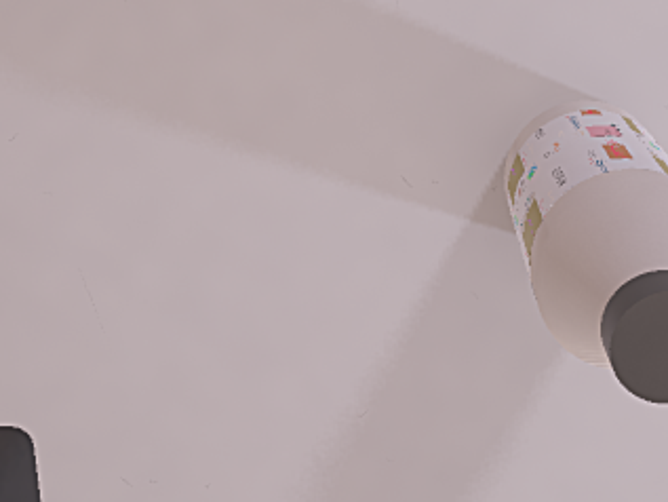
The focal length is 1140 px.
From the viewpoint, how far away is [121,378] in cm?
44.0

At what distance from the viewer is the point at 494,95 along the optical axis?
39.4 cm

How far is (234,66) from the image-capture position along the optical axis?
0.396 m

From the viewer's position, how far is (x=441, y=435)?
0.441 metres

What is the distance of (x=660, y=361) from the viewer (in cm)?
27.0

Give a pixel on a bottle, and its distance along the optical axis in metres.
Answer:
[622, 252], 0.286 metres

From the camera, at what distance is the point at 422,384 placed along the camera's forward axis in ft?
1.425

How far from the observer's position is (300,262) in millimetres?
420
